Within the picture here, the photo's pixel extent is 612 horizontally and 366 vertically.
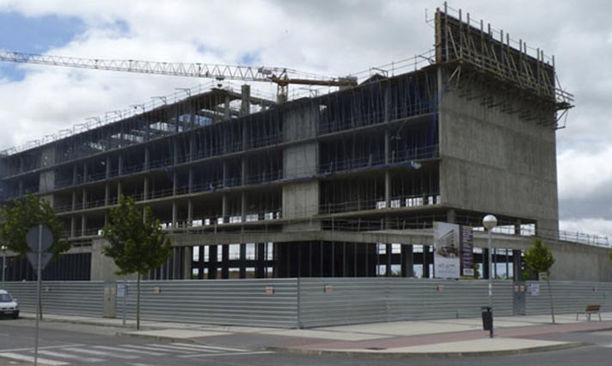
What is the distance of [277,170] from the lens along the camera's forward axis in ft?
257

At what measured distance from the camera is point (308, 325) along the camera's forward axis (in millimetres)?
31374

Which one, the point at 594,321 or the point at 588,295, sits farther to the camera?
the point at 588,295

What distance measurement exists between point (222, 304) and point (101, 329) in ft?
17.7

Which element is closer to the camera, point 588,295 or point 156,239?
point 156,239

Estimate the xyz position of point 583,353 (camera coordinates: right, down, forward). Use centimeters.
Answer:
(793, 487, 2195)

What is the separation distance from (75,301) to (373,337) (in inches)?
902

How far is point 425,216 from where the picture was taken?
6766 cm

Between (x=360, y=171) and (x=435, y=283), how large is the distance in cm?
3252

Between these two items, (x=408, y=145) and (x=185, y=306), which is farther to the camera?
(x=408, y=145)

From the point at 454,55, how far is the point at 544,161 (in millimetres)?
17053

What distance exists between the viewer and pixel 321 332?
2960 centimetres

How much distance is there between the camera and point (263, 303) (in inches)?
1285

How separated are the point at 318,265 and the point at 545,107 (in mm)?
37231

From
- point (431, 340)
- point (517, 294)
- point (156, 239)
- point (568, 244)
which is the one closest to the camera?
point (431, 340)

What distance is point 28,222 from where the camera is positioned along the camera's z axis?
4494 cm

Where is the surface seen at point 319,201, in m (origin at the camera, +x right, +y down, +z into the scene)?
(1.29, 1.78, 73.28)

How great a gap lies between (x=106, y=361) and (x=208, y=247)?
56.8m

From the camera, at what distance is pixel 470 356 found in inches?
834

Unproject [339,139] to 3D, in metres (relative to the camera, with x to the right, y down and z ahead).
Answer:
(3.29, -4.21, 73.15)

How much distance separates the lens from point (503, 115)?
72.6 metres

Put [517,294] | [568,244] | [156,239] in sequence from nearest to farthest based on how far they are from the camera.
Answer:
[156,239] → [517,294] → [568,244]

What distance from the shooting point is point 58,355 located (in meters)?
21.2
